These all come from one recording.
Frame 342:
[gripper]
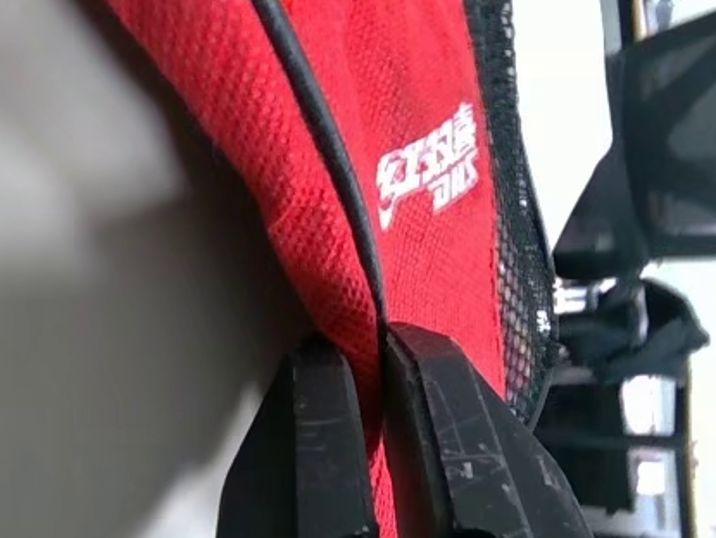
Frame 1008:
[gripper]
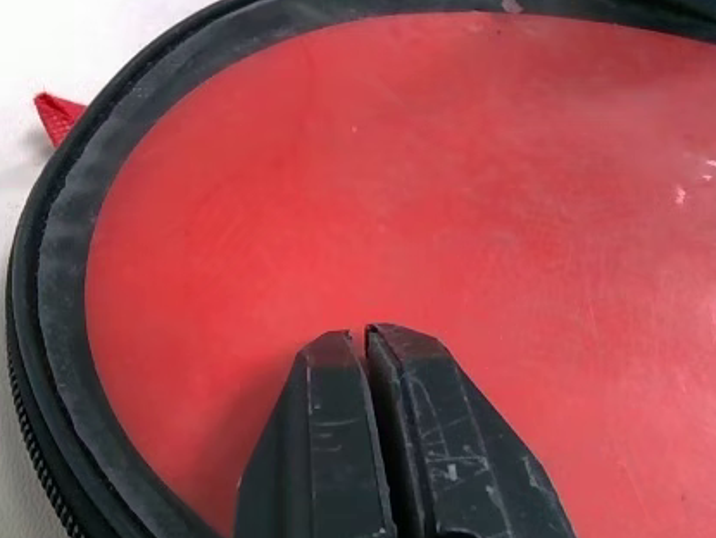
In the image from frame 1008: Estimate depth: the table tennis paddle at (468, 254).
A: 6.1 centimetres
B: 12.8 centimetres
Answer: B
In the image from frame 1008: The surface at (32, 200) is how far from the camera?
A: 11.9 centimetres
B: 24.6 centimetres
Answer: A
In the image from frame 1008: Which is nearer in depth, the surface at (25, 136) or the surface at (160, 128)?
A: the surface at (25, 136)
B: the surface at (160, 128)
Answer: B
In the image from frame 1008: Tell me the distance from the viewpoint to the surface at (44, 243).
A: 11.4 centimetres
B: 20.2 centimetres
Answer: A
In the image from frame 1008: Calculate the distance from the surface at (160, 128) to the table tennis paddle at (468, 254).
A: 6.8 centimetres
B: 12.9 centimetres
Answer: A
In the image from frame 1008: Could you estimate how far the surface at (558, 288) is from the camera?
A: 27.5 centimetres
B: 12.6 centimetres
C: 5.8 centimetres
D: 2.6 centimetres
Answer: B
